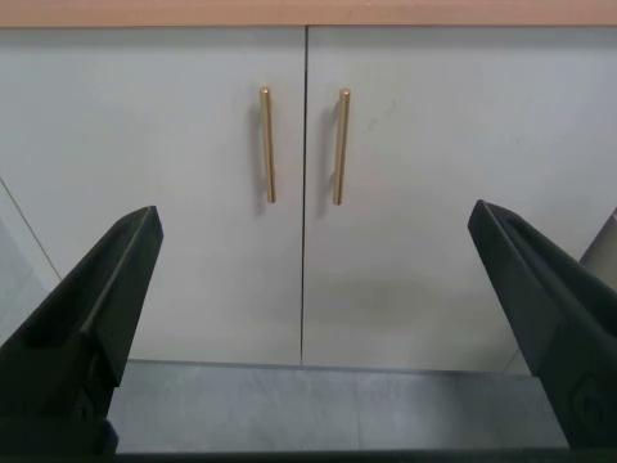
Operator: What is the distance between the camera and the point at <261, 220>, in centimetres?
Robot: 55.2
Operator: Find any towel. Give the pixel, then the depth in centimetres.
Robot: Towel not found.
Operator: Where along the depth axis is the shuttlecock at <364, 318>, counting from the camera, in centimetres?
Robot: No shuttlecock visible.
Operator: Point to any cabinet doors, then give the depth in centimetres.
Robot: <295, 193>, 52.1 centimetres
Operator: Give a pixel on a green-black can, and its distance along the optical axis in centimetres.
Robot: Green-black can not visible.
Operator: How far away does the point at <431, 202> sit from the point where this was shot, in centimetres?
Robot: 53.8
